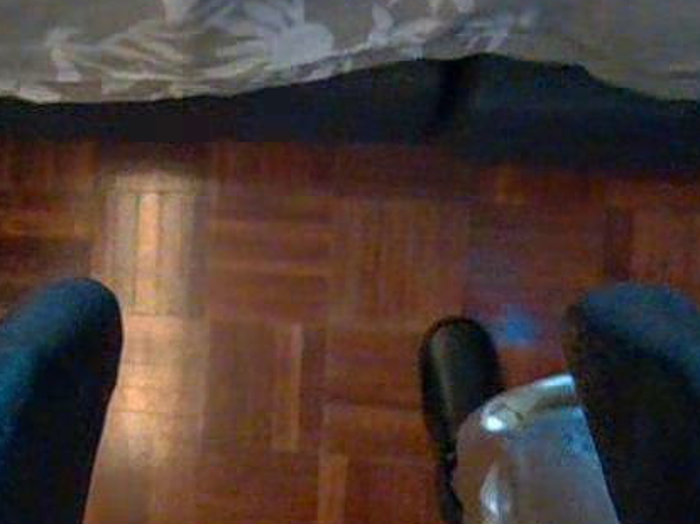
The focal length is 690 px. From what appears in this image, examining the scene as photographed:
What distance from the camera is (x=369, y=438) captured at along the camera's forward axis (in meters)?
0.676

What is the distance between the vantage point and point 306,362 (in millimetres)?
683

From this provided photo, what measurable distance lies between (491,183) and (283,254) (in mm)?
217

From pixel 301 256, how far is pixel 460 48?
0.345 metres

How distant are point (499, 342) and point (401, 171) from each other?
0.193 m

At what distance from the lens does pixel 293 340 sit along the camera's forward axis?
27.02 inches

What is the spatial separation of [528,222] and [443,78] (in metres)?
0.266

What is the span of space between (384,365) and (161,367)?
0.763ft

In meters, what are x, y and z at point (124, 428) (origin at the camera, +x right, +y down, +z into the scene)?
(-0.238, 0.176, 0.696)

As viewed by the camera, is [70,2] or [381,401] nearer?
[70,2]

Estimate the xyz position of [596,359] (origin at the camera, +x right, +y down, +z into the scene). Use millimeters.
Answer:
(34, 14, 97)

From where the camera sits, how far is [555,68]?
41.1 cm

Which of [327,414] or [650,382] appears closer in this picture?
[650,382]

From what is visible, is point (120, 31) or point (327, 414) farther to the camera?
point (327, 414)

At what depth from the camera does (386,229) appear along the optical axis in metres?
0.682

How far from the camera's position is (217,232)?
27.42 inches

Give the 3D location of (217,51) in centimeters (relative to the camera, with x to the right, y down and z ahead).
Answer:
(-7.5, -11.9, 38.0)

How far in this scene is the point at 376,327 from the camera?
680 mm

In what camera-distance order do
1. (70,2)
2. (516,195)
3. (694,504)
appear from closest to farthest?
1. (694,504)
2. (70,2)
3. (516,195)

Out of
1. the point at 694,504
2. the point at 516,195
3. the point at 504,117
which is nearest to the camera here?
the point at 694,504

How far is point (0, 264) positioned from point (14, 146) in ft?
0.431

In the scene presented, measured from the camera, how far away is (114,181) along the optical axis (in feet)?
2.322

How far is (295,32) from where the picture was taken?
36.8cm
